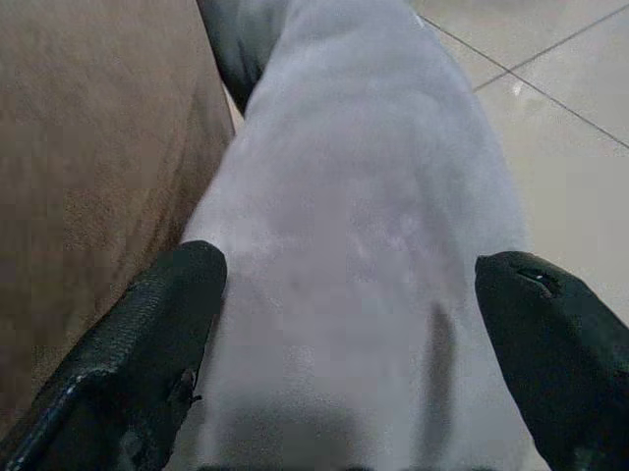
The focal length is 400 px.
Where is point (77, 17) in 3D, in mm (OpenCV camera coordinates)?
(-79, -71, 132)

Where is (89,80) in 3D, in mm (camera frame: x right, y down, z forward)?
(-74, -50, 130)

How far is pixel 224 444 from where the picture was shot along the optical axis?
4.04 inches

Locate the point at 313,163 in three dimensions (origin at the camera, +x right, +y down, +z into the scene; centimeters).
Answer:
(-0.1, -2.5, 14.4)

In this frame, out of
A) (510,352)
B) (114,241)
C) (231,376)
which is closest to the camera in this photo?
(510,352)

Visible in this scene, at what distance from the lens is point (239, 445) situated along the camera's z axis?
10.3 cm

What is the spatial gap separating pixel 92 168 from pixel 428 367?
0.120 meters

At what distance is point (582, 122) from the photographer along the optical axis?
636mm

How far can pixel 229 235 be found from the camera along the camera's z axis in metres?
0.131

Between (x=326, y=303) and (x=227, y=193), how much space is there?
5.6cm

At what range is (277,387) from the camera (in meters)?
0.108

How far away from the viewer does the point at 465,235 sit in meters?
0.144

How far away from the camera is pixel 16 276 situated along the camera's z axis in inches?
3.91

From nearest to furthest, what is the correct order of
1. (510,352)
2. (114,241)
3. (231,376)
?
(510,352), (231,376), (114,241)

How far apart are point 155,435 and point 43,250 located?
6.7 centimetres

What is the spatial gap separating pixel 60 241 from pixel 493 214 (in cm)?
14.6

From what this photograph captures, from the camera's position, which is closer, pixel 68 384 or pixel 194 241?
pixel 68 384

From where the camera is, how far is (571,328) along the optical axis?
0.067 metres

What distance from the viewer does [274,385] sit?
0.355ft

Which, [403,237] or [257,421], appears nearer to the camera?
[257,421]

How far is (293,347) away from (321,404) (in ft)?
0.055

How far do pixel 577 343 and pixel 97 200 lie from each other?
130 millimetres

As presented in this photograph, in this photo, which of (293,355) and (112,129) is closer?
(293,355)
